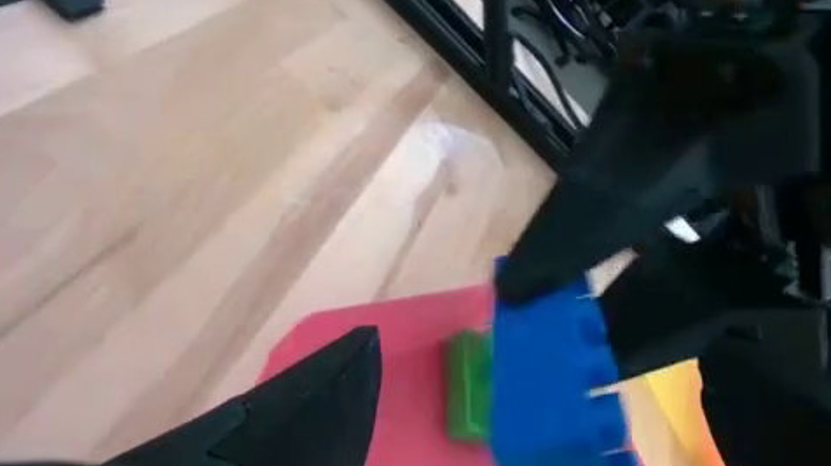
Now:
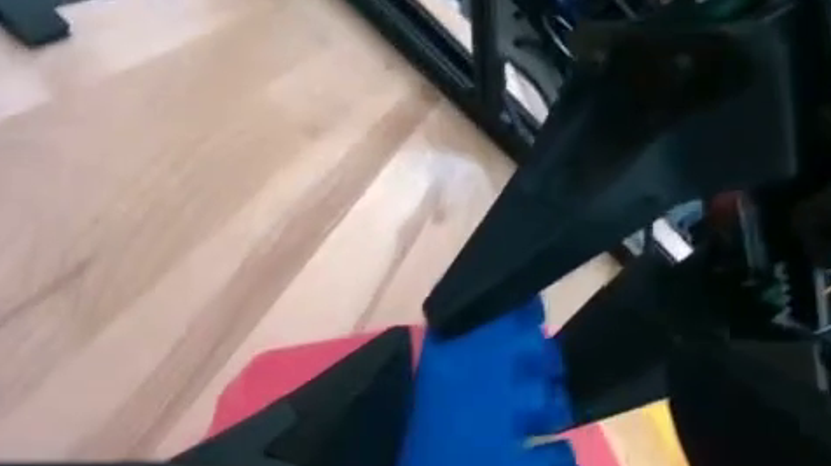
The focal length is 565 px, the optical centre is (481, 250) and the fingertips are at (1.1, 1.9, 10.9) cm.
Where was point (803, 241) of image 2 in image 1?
[813, 224]
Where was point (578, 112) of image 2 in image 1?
[624, 111]
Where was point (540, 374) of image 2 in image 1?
[594, 338]
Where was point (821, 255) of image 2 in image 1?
[830, 236]
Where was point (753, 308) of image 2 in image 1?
[768, 280]
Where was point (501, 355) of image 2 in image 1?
[563, 320]
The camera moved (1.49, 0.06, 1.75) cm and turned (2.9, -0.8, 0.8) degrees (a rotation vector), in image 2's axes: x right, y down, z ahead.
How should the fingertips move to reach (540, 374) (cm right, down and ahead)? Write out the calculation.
Same point in image 1: (594, 338)
Lens distortion: small
Without the rotation = (594, 338) rotated by (-2.9, 0.8, -0.8) degrees = (605, 366)
Parallax in x = 605 - 540 = 65 px
Pixels from centre = 605 - 481 = 124 px
Depth = (focal length · move right - pixels from centre · move ahead) / parallax = (565 · 1.49 - 124 · 1.75) / 65 = (841.85 - 217) / 65 = 624.85 / 65 = 9.6 cm
Right of the camera = (x - centre x) · depth / focal length = (540 - 481) · 9.6 / 565 = 1.0 cm
Down from the camera = (y - centre y) · depth / focal length = (374 - 250) · 9.6 / 565 = 2.1 cm
From the fingertips = (right, down, depth) - fingertips = (1.0, 2.1, 9.6) - (1.1, 1.9, 10.9) = (-0.1, 0.2, -1.3) cm
Would the fingertips close on that exact spot? yes
